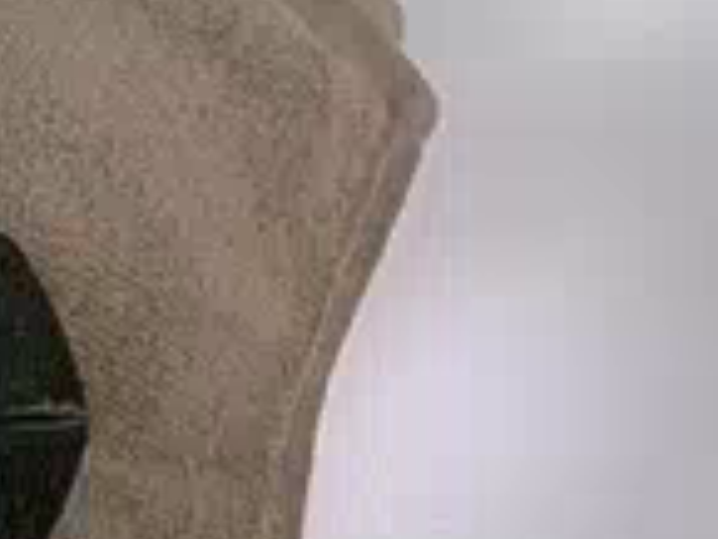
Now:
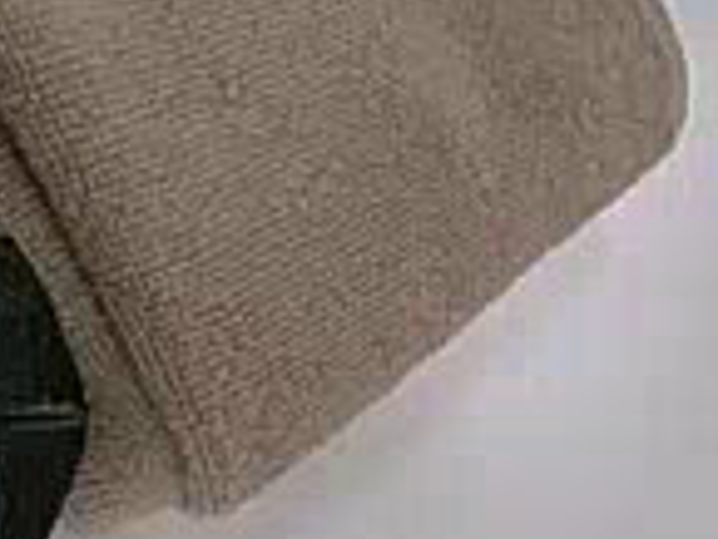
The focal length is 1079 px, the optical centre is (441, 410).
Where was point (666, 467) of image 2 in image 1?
out of view
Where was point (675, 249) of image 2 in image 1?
out of view
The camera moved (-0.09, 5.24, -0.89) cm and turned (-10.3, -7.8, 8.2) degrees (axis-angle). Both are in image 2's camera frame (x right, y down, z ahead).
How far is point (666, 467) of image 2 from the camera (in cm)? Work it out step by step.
In image 1: out of view, so can't triangulate
Estimated depth ≈ 33.9 cm
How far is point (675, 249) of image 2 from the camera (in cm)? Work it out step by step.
In image 1: out of view, so can't triangulate
Estimated depth ≈ 34.8 cm
